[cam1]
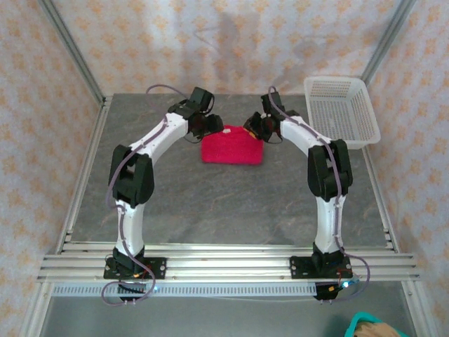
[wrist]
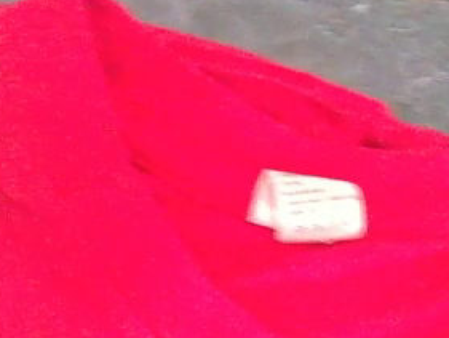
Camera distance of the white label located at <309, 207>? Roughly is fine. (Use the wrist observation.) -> 0.17 m
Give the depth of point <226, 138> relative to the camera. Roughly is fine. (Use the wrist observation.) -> 0.17 m
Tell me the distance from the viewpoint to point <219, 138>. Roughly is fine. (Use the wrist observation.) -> 0.17 m
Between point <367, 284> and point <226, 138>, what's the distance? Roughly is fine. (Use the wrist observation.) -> 0.06 m
